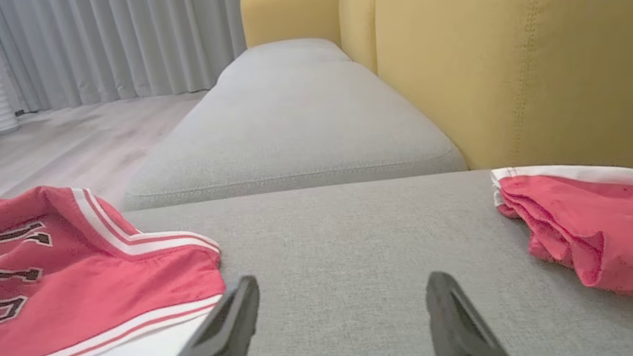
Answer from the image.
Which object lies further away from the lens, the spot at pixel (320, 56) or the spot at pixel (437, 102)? My answer is the spot at pixel (320, 56).
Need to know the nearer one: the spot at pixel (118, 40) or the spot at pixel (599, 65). That would be the spot at pixel (599, 65).
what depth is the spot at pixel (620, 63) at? Approximately 54.2 cm.
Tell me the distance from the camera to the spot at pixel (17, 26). Looks like 350.4 cm.
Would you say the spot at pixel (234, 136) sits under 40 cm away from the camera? No.
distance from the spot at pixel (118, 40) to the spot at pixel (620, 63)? 374.2 cm or so.
